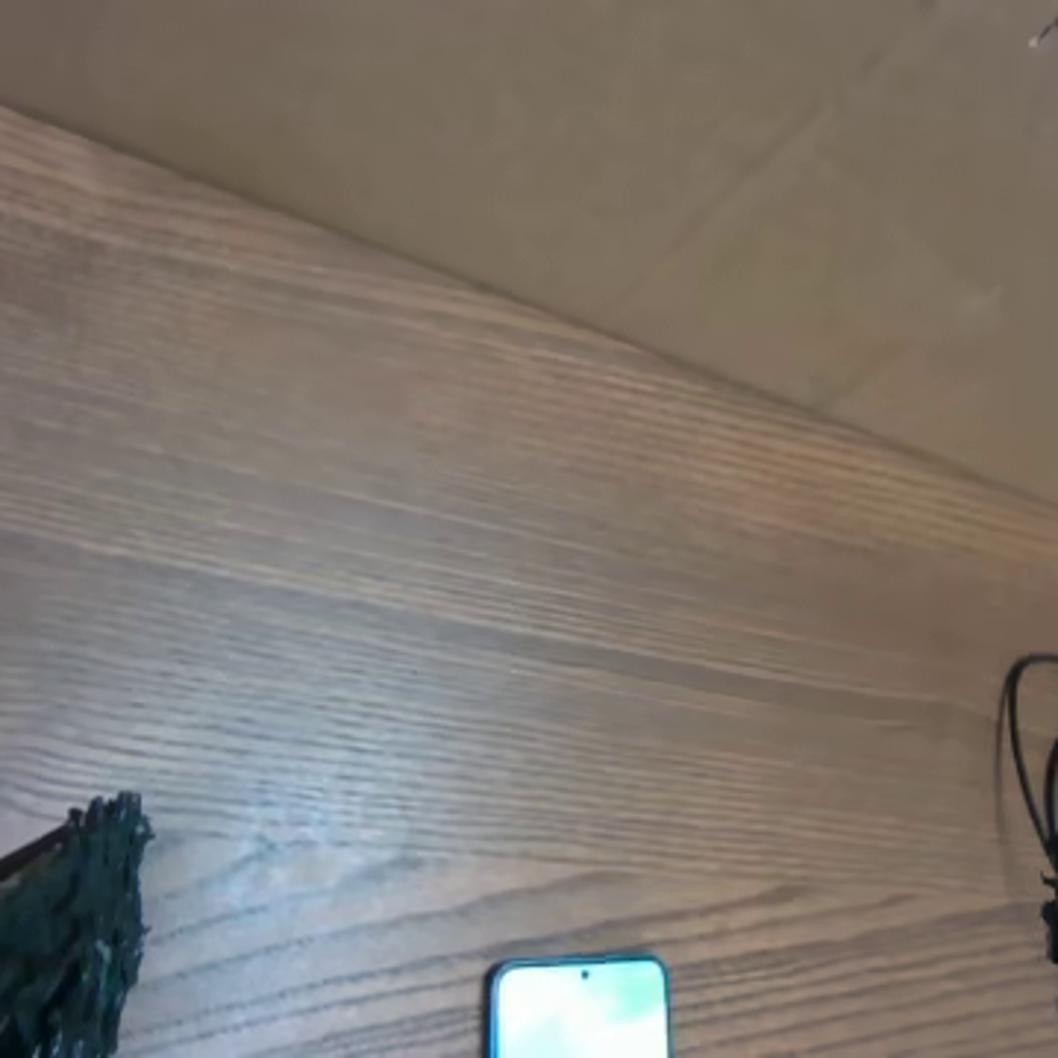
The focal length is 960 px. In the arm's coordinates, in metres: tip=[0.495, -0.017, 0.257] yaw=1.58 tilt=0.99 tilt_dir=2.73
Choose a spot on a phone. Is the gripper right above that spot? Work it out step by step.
Phone: at (583, 1003)
Spot straight below the gripper: (160, 916)
Gap right in the image ~ 0.150 m
Gap up in the image ~ -0.026 m
Image right, in the arm's axes = (cos(yaw), sin(yaw)) = (cos(1.58), sin(1.58)) = (-0.009, 1.000)
Image up, in the arm's axes = (-sin(yaw), cos(yaw)) = (-1.000, -0.009)
Move = gap right * image right + gap up * image up = 0.150 * (-0.009, 1.000) + (-0.026) * (-1.000, -0.009) = (0.025, 0.150) m
Target = tip + move = (0.495, -0.017) + (0.025, 0.150) = (0.520, 0.133) m
Length of the move = sqrt(0.025**2 + 0.150**2) = 0.152 m
Lined up (within 0.02 m)? 0.152 >= 0.02, so no
